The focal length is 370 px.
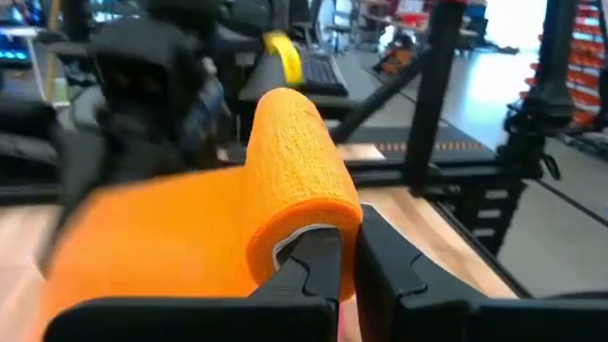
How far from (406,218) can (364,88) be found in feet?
1.739

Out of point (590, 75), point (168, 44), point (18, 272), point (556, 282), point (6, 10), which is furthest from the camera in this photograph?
point (6, 10)

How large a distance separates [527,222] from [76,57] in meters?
2.321

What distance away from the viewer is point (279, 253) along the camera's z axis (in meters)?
0.095

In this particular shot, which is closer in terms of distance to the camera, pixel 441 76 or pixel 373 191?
pixel 441 76

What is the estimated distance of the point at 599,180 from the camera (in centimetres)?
269.8

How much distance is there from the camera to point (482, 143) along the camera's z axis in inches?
120.20

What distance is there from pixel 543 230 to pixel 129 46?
2403 millimetres

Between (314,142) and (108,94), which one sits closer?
(314,142)

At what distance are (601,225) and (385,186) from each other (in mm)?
2257

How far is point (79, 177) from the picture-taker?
0.642 ft

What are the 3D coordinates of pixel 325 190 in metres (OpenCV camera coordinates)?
(0.006, 0.005, 0.094)

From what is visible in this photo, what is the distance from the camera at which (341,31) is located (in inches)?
195.41

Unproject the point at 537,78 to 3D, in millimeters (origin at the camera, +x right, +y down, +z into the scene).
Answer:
(415, -164, 632)

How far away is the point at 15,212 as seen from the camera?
19.48 inches

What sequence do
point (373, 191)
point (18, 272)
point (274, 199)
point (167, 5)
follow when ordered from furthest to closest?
point (373, 191)
point (18, 272)
point (167, 5)
point (274, 199)

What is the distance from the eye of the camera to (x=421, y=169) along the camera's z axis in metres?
0.624

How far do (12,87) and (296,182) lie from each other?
4237 mm

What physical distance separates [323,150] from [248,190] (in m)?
0.026

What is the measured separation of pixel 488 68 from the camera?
5094 mm

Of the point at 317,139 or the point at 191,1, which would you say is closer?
the point at 317,139

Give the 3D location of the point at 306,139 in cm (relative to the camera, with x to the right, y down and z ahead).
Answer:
(0.1, -1.0, 12.0)

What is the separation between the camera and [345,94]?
918mm
